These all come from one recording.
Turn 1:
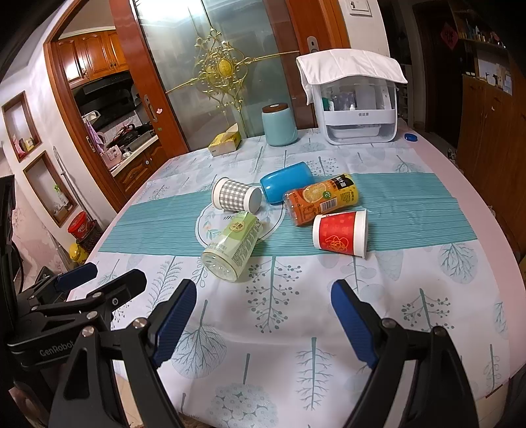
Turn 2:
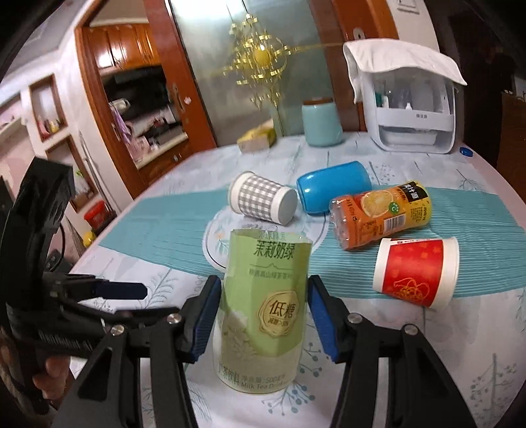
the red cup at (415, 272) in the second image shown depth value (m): 0.126
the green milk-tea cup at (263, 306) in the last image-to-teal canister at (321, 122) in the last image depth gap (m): 0.380
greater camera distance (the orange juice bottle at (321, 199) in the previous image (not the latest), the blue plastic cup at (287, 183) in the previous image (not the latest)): blue plastic cup
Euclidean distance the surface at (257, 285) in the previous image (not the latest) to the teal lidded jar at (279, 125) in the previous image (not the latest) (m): 0.507
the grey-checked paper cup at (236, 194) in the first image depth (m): 0.386
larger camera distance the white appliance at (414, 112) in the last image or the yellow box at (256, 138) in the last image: yellow box
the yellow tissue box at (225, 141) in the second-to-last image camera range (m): 0.680
